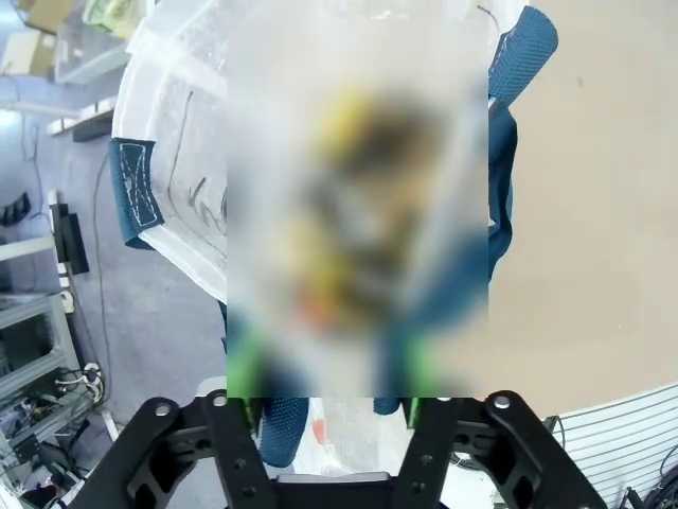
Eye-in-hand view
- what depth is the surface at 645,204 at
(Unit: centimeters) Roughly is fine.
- Around 35 cm
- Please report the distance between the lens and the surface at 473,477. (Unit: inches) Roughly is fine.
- Around 21 in
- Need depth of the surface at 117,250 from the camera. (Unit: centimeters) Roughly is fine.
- Around 151 cm
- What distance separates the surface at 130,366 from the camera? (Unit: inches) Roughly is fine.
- Around 64 in
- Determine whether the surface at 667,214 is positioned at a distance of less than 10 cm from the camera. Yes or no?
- No
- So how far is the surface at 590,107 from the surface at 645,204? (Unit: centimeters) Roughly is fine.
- Around 13 cm
